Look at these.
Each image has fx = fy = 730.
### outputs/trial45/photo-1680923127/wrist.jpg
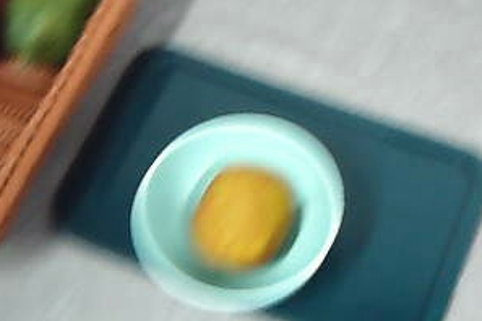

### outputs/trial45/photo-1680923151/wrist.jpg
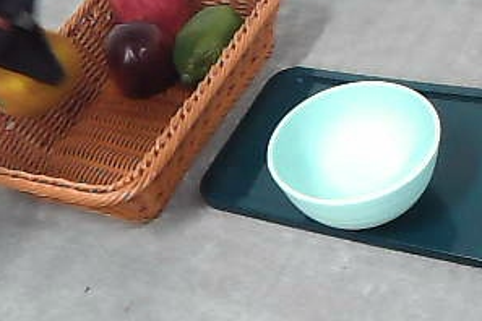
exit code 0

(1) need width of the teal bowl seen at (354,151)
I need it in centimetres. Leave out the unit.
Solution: 12.0
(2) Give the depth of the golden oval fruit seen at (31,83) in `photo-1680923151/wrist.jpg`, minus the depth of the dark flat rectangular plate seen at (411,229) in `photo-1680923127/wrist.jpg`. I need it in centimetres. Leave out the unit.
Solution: 8.3
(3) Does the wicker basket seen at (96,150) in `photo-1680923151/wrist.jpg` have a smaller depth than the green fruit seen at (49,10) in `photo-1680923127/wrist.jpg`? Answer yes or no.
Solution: no
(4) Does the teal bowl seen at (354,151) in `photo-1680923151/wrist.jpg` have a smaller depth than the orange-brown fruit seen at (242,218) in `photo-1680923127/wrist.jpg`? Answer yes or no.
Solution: no
